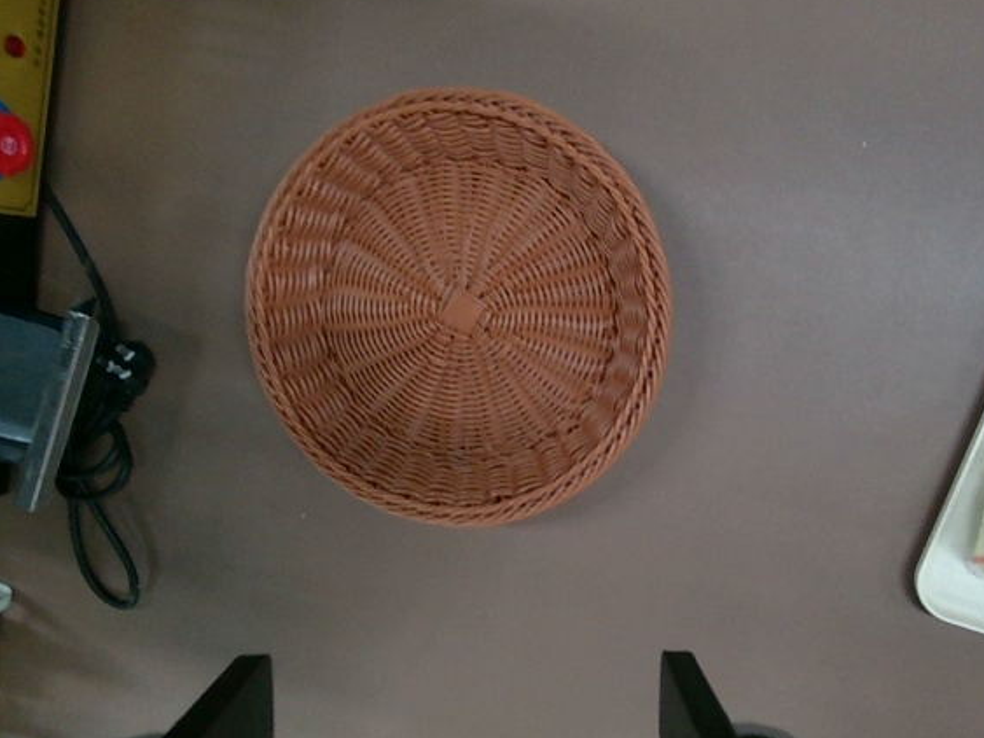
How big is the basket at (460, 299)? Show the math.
True span ≈ 28.9 cm
Opposite edges: (458, 90), (458, 525)
Apparent span = 525 - 90 = 435 px
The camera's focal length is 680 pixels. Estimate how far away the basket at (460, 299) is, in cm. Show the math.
Distance = focal length × true span / apparent span = 680 × 28.9 / 435 = 45.2 cm
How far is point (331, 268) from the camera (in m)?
0.499
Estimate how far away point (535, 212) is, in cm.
47.5
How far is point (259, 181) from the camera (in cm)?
50.7
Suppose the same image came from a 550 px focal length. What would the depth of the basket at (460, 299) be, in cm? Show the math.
Distance = focal length × true span / apparent span = 550 × 28.9 / 435 = 36.5 cm
